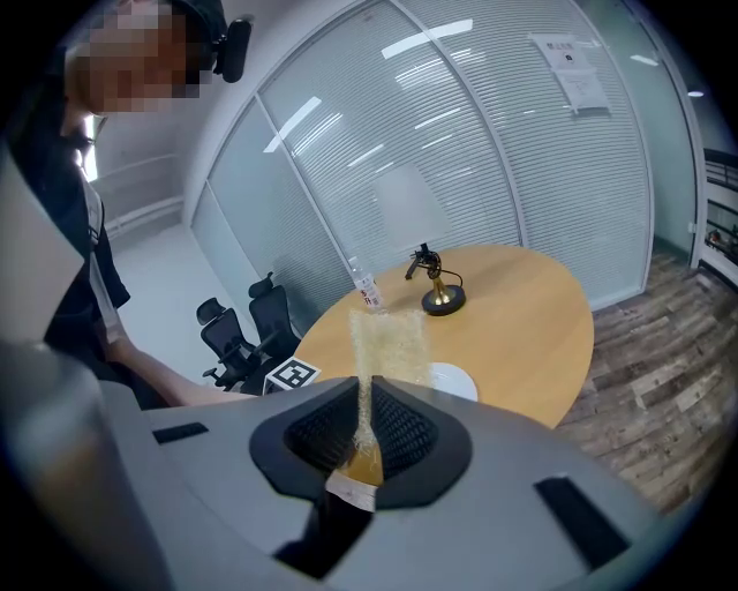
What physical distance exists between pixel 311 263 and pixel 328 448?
1.47 metres

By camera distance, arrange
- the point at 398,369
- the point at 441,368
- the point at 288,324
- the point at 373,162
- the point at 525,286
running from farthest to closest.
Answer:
the point at 288,324, the point at 373,162, the point at 525,286, the point at 441,368, the point at 398,369

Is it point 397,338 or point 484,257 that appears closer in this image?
point 397,338

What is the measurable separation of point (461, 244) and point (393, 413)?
1048 millimetres

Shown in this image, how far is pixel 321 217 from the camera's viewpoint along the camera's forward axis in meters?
1.16

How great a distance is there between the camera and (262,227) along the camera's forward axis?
1.41 meters

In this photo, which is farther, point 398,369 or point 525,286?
point 525,286

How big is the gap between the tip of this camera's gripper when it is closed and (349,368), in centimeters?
38.6

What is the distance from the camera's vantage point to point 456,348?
1.140 feet

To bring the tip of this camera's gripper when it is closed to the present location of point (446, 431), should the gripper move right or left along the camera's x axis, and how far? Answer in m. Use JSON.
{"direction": "right", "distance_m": 0.035}

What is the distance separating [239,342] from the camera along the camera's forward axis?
1.62 m

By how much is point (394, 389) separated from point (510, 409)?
9.92 inches

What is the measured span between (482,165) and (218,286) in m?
3.31

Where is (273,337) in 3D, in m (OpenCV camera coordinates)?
(-0.640, 0.299, 1.078)

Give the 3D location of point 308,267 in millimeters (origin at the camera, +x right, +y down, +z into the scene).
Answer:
(-519, -228, 1458)

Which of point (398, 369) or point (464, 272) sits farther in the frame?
point (464, 272)

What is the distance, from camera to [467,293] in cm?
48.8

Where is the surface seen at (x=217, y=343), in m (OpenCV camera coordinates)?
(-1.481, 0.490, 1.359)

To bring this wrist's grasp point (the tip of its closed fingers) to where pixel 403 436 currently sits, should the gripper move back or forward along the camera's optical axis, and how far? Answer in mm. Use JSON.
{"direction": "back", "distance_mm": 36}

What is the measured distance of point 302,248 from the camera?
4.522 ft

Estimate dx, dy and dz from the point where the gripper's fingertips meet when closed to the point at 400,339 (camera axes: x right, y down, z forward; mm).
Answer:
(30, -20, 13)

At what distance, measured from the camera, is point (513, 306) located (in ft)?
1.14

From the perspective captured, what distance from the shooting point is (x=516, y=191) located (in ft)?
2.11

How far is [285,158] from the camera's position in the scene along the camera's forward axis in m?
1.01

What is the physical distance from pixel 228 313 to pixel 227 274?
77.5cm

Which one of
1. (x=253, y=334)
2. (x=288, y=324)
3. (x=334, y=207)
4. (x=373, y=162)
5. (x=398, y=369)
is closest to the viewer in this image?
(x=398, y=369)

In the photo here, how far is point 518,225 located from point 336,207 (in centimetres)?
110.7
